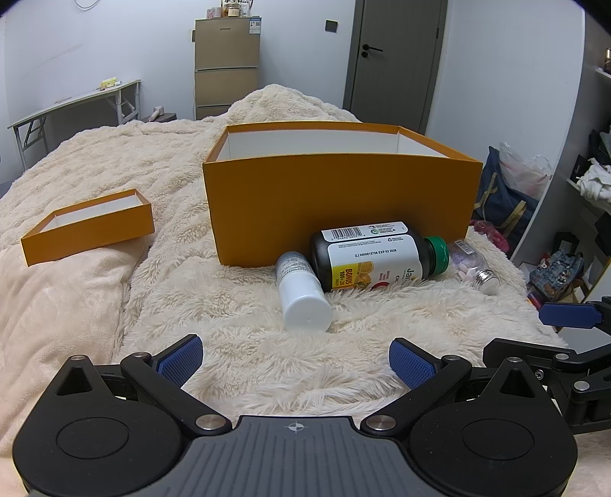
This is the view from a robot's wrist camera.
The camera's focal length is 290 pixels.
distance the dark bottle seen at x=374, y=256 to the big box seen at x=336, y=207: 6.1 centimetres.
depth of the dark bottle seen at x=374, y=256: 23.5 centimetres.
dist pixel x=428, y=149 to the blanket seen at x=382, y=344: 32.0 centimetres.
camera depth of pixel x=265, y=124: 40.1 centimetres.
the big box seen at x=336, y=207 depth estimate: 26.0 centimetres.
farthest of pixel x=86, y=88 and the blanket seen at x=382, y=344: Pixel x=86, y=88.
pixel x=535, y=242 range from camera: 98.6 centimetres.
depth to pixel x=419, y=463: 4.4 centimetres.
